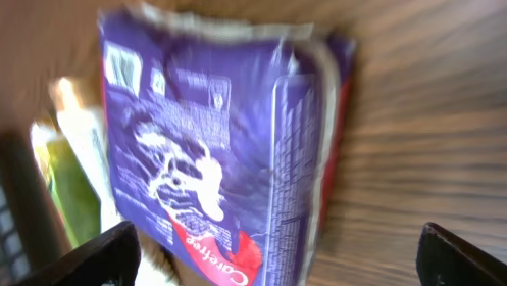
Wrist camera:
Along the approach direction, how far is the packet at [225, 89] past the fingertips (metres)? 0.045 m.
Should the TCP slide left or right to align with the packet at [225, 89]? Left.
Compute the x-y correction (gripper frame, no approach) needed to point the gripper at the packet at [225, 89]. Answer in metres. 0.019 m left, then 0.030 m up.
